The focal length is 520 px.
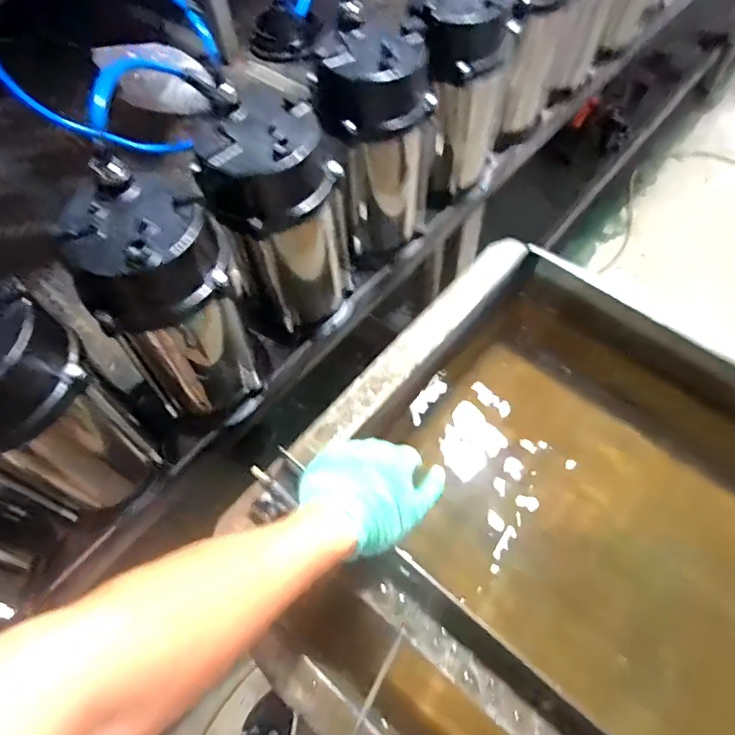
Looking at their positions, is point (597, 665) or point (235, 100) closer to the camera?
point (235, 100)

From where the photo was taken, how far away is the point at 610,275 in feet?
5.467

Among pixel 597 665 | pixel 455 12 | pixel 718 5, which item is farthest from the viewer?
pixel 718 5

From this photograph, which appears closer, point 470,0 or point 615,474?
point 470,0

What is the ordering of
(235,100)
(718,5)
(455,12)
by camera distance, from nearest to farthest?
(235,100) < (455,12) < (718,5)

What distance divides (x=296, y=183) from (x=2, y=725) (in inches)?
15.54

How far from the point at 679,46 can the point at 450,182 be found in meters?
1.651

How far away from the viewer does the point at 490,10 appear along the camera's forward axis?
0.545m

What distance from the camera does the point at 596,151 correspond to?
185.8 centimetres

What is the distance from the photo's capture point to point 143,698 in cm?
25.7

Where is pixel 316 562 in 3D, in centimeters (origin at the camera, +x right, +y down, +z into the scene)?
(-3.8, 14.4, 38.5)

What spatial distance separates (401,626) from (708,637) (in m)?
0.375

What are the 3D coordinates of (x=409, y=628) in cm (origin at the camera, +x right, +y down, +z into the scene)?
(3.8, 23.8, 47.7)

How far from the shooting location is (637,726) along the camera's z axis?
1.907ft

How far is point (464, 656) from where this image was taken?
473 millimetres

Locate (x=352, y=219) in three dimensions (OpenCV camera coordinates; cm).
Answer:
(-1.8, -17.9, 63.1)

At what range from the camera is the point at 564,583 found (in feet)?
2.136

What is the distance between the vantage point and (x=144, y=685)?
25.6 centimetres

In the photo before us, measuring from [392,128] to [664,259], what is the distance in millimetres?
1481

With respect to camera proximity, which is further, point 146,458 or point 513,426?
point 513,426

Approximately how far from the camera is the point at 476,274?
685 millimetres

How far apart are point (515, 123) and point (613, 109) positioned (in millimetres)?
1403

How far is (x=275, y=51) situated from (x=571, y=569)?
952 mm
